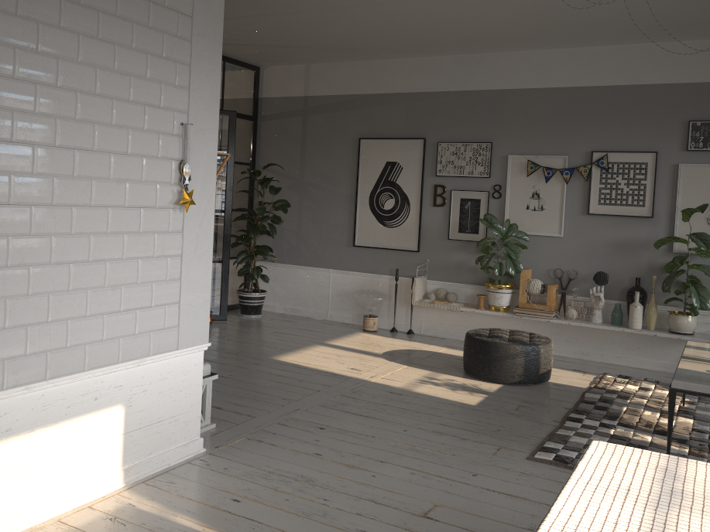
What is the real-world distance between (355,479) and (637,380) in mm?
3353

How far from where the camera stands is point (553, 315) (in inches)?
258

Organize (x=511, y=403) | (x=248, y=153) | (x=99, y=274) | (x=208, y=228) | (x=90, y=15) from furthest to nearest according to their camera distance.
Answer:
(x=248, y=153)
(x=511, y=403)
(x=208, y=228)
(x=99, y=274)
(x=90, y=15)

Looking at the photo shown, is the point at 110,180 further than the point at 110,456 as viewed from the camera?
No

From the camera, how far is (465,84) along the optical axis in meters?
7.09

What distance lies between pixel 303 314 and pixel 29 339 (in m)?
5.52

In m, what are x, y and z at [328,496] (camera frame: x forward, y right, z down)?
(3.31, -0.12, 1.08)

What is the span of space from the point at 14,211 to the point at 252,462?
1.80m

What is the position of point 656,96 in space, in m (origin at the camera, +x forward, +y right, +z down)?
(6.23, 2.77, -1.56)

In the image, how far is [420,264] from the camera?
7.46 metres

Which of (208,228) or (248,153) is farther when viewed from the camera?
(248,153)

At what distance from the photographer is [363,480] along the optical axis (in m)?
3.51

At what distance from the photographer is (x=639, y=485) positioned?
1608 mm

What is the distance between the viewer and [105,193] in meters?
2.99

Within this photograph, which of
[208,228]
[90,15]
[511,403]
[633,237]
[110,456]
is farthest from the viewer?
[633,237]

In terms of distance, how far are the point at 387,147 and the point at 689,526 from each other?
6.41 meters

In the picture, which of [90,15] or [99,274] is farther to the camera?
[99,274]

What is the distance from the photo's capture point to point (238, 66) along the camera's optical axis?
7.99m

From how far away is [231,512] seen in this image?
3.09 m

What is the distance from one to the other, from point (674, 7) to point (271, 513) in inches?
181

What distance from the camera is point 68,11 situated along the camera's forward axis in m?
2.72

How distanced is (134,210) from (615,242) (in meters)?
4.83

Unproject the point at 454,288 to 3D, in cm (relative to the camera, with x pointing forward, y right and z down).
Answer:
(729, 106, 24)
